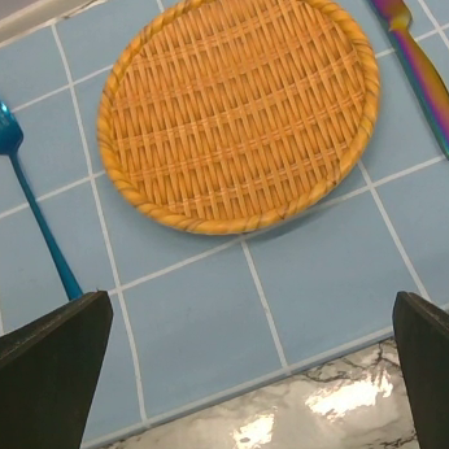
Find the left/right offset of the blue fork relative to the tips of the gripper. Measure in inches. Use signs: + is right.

-7.2

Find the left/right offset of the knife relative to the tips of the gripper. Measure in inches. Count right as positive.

+4.0

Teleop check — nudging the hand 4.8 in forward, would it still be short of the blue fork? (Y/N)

Y

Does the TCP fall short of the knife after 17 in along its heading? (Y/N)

N

